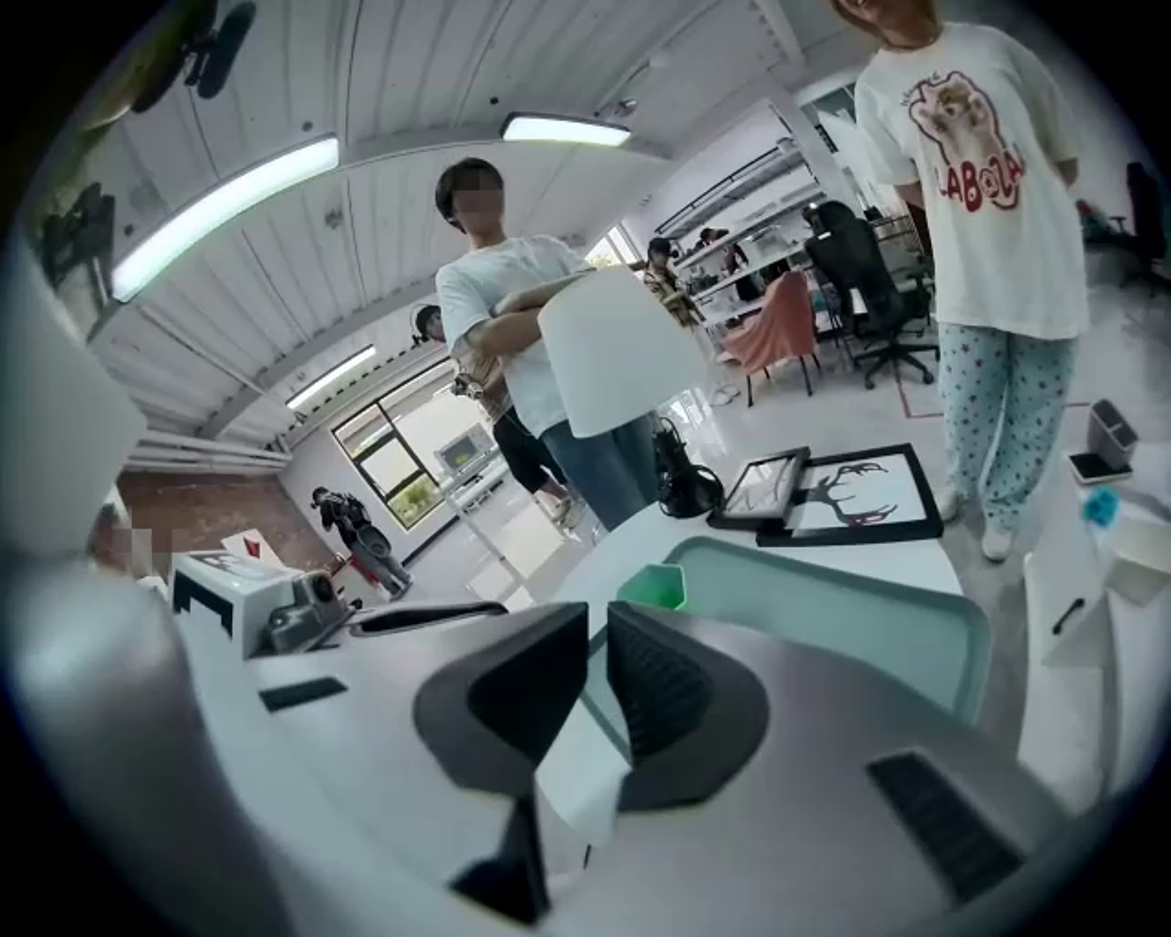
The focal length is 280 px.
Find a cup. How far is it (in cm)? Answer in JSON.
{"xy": [654, 588], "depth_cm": 23.8}
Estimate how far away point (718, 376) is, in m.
2.957
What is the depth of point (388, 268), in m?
1.949
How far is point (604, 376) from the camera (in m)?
0.306
